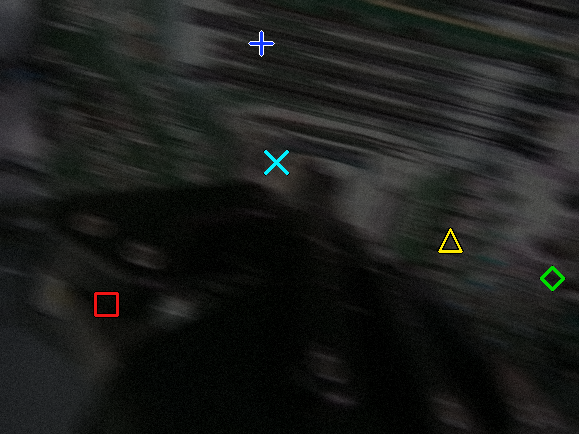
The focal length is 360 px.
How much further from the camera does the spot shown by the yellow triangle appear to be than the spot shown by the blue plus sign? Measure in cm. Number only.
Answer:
2.4
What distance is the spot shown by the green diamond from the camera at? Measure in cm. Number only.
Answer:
18.2
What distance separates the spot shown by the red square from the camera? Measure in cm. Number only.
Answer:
6.9
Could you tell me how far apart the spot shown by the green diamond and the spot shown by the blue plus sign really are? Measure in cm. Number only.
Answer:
18.3
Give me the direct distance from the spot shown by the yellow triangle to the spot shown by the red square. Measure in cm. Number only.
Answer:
15.5
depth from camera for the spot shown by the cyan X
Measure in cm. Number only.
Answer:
16.7
